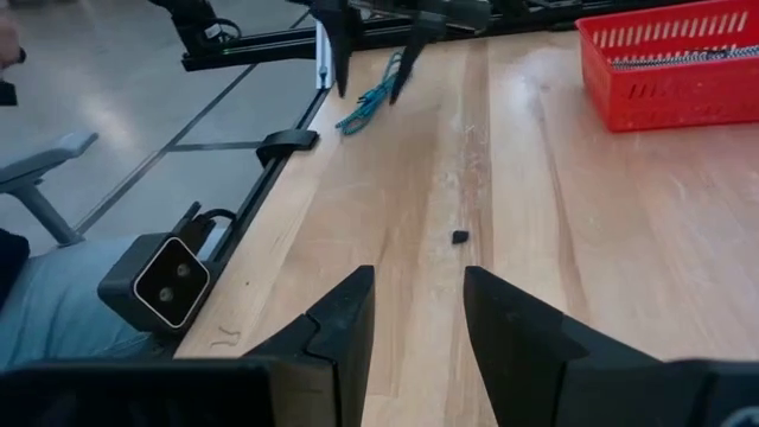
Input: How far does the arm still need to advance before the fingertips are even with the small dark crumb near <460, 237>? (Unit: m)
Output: Approximately 0.137m.
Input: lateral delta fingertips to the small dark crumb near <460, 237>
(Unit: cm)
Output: Right by 4.1cm.
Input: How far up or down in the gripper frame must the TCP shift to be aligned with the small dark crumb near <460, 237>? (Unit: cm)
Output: Down by 4.8cm.
